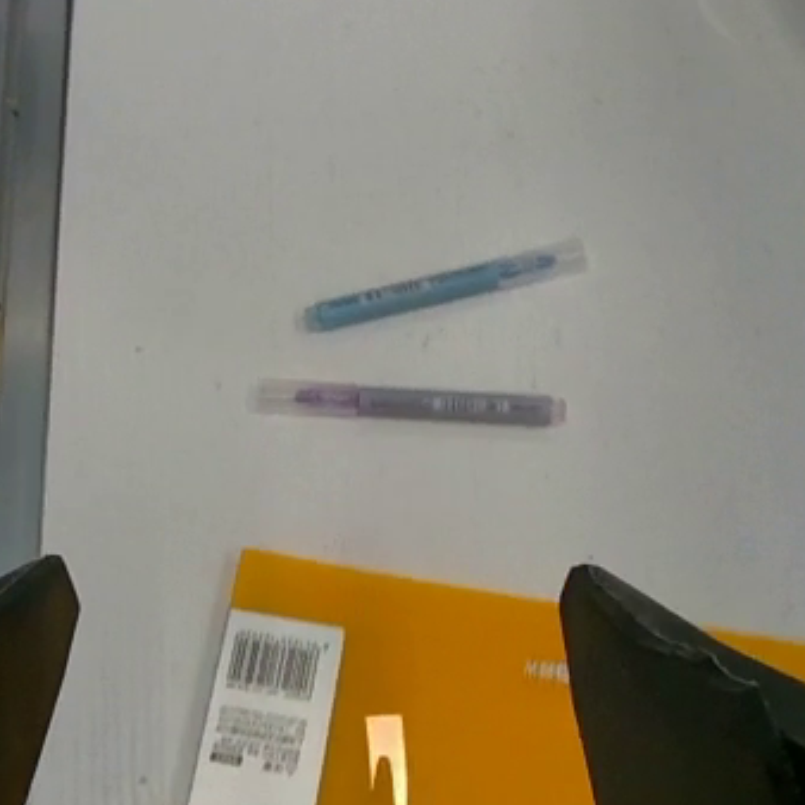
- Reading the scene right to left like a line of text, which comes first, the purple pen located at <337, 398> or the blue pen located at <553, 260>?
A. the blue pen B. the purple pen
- A
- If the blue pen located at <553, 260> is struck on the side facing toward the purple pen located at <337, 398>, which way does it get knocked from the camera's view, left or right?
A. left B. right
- B
